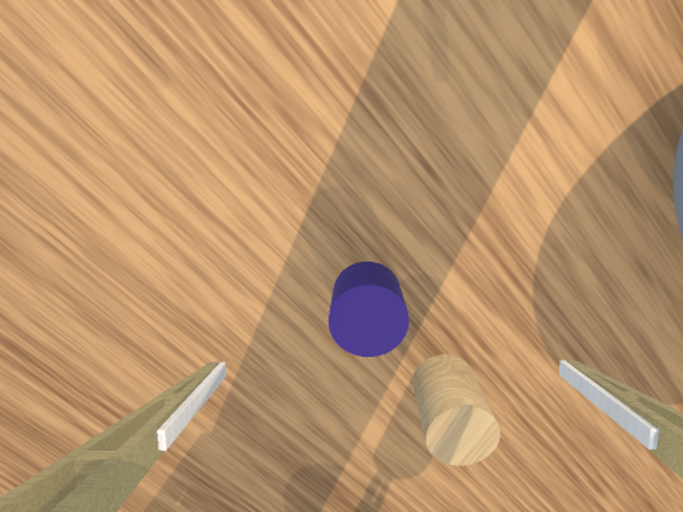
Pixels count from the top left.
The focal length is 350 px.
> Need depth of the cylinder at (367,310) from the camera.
0.157 m
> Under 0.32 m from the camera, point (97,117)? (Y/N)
Y
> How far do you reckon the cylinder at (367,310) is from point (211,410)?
0.129 m
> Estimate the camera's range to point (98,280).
0.193 m
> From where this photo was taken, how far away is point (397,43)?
0.152 m
